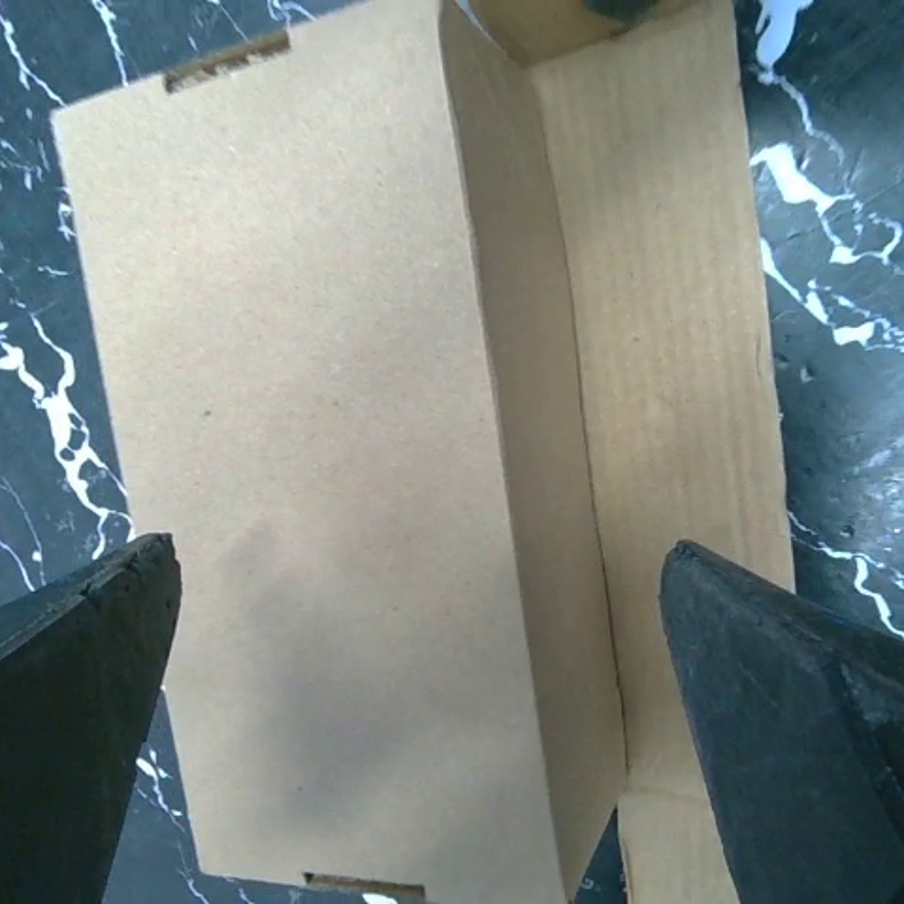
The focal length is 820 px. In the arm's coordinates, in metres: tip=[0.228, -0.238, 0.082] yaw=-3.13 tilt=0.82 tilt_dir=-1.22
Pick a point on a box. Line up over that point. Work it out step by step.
Box: at (419, 253)
Going straight down, the gripper lands at: (430, 547)
Offset right in the image ≈ -0.002 m
Offset up in the image ≈ 0.055 m
Image right, in the arm's axes = (cos(yaw), sin(yaw)) = (cos(-3.13), sin(-3.13)) = (-1.000, -0.012)
Image up, in the arm's axes = (-sin(yaw), cos(yaw)) = (0.012, -1.000)
Move = offset right · image right + offset up · image up = -0.002 · (-1.000, -0.012) + 0.055 · (0.012, -1.000) = (0.003, -0.055) m
Target = tip + move = (0.228, -0.238) + (0.003, -0.055) = (0.231, -0.293) m
Length of the move = √(0.003² + (-0.055)²) = 0.055 m
Lined up before moving (within 0.02 m)? 0.055 ≥ 0.02, so no
